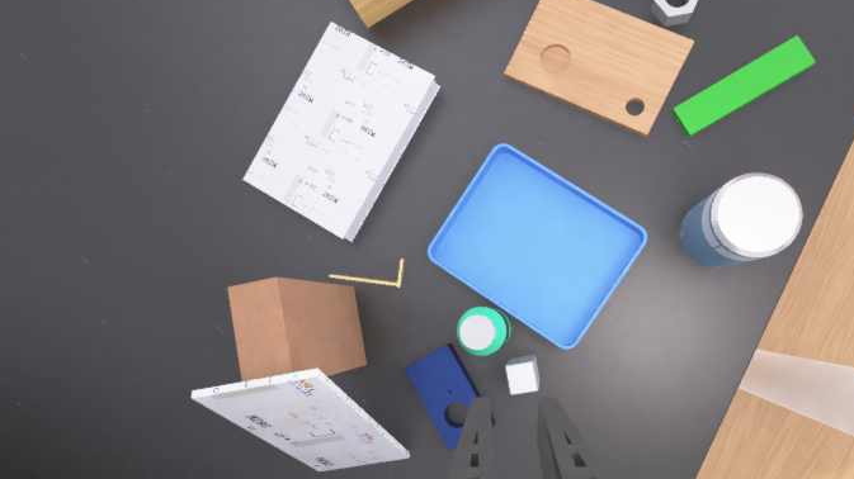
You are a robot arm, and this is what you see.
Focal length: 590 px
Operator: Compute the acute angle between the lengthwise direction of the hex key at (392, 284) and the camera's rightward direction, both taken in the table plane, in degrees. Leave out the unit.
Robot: 8
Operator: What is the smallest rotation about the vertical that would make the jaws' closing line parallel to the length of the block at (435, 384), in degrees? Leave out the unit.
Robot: 60
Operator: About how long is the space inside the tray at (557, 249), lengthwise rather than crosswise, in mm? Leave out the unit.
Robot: 168
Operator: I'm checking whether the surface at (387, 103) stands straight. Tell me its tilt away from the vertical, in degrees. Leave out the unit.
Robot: 90
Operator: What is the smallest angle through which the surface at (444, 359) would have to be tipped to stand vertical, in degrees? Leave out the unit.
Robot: 90
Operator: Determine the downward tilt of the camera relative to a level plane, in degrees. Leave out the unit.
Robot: 76
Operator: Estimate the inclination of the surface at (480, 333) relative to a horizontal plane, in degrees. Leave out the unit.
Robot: 0
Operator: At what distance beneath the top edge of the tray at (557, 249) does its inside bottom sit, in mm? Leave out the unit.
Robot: 24
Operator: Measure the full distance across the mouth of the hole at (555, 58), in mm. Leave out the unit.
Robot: 31
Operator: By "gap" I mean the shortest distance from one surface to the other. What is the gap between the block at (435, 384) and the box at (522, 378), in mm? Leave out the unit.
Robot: 38
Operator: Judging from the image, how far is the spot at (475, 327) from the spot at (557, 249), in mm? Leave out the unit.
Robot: 140
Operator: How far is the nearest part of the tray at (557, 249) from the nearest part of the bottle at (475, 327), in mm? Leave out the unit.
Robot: 4
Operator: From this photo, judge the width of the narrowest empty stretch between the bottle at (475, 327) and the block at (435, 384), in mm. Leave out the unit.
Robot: 18
